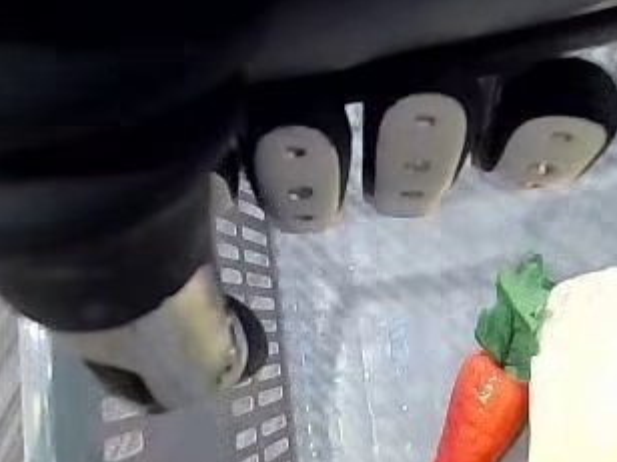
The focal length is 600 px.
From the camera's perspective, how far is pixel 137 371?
0.086 metres

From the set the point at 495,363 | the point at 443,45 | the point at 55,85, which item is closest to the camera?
the point at 55,85

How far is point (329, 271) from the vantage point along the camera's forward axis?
34.4cm

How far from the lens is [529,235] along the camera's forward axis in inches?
12.73

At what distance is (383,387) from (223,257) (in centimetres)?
12.0

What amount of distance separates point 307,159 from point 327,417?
0.278 metres

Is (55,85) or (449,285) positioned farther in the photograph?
(449,285)

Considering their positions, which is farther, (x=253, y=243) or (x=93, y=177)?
(x=253, y=243)

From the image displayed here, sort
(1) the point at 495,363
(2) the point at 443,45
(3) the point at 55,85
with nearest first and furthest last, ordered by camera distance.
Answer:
(3) the point at 55,85 < (2) the point at 443,45 < (1) the point at 495,363

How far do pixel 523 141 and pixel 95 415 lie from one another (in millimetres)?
161

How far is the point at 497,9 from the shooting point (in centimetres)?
7.0

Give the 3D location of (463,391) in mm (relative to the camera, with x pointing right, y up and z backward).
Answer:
(77, -80, -301)

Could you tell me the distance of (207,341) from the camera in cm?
8.9

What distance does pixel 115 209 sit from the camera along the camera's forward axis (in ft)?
0.204

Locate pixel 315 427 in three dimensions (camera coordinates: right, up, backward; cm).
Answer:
(0.4, -11.1, -33.8)

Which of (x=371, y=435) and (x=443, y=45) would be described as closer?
(x=443, y=45)

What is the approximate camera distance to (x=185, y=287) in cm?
7.8

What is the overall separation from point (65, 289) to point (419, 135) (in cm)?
4.9

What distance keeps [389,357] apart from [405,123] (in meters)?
0.272

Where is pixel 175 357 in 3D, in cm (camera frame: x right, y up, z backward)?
(-1.9, -1.8, -8.6)

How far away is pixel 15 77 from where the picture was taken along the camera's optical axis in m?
0.051

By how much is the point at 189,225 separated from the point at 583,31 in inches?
2.07

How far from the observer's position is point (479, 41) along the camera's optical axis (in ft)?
0.247
